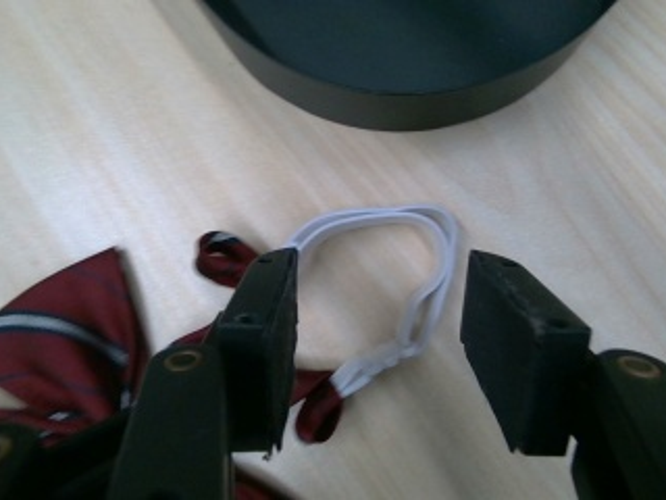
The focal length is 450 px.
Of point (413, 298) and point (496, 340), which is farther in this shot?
point (413, 298)

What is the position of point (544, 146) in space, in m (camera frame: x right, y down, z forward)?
(0.071, -0.035, 0.151)

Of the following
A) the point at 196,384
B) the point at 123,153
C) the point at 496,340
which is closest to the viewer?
the point at 196,384

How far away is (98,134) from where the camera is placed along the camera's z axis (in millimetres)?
162

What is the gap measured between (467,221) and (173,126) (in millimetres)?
107

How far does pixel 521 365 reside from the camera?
0.074m

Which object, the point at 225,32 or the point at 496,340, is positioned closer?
the point at 496,340

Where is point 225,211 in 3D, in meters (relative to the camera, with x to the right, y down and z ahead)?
(-0.037, -0.013, 0.155)

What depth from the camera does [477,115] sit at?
0.149 m

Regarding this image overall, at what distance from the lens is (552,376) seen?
0.070 meters

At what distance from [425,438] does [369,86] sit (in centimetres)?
11.7

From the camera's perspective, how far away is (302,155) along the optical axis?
0.155m

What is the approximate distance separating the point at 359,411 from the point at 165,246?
0.085 meters

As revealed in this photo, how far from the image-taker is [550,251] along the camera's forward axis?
0.483 feet

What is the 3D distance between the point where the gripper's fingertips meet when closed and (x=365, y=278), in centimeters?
3.6

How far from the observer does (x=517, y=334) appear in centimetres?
7.6

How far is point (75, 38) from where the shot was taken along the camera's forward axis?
167 millimetres

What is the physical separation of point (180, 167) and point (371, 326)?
0.280 ft

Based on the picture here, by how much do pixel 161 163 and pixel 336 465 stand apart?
117 mm

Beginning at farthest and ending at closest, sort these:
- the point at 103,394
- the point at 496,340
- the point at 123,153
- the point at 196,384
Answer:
1. the point at 123,153
2. the point at 103,394
3. the point at 496,340
4. the point at 196,384

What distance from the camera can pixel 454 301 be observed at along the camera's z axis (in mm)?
146

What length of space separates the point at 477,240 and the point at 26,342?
5.84 inches

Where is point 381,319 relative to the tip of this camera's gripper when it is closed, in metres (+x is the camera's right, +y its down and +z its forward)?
(0.006, 0.016, 0.034)

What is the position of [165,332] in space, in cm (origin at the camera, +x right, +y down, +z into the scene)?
(-5.6, 2.8, 15.2)

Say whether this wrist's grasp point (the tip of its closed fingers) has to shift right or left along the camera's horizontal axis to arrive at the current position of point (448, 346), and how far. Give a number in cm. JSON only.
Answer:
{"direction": "right", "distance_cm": 2.7}

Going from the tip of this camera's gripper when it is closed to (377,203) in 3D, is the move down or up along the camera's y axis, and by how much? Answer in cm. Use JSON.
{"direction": "up", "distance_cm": 2.2}

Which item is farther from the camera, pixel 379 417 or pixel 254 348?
pixel 379 417
